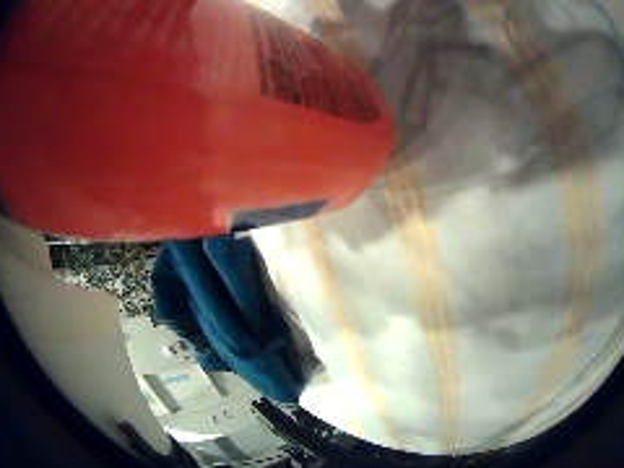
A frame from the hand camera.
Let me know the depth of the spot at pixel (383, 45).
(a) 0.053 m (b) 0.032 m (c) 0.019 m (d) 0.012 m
a
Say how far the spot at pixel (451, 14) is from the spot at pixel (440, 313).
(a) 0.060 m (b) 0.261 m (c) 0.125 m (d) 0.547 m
c
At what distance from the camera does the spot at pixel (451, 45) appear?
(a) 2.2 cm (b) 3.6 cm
b
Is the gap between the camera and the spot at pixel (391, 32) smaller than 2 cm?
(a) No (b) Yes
a
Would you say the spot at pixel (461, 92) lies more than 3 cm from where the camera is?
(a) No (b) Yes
b
